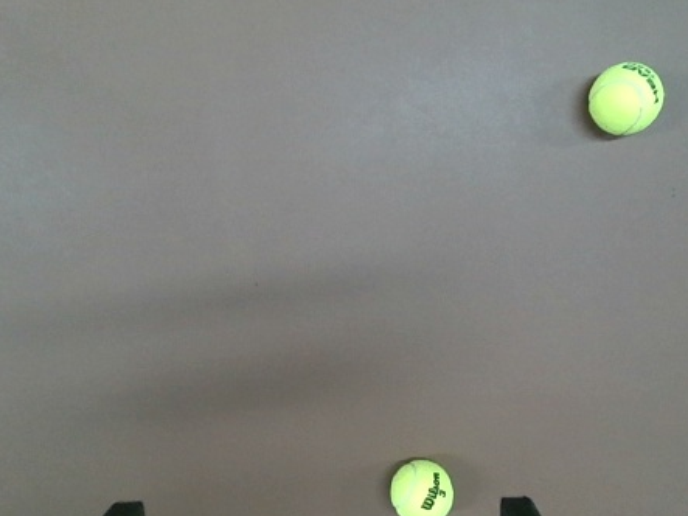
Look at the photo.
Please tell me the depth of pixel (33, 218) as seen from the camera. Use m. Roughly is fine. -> about 0.65 meters
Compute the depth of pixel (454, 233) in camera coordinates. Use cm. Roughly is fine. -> about 63 centimeters
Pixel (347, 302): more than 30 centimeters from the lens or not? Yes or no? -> yes
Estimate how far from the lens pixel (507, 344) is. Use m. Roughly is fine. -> about 0.64 meters
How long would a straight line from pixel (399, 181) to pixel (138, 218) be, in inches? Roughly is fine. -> about 11 inches
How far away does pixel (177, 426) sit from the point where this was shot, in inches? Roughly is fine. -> about 26 inches
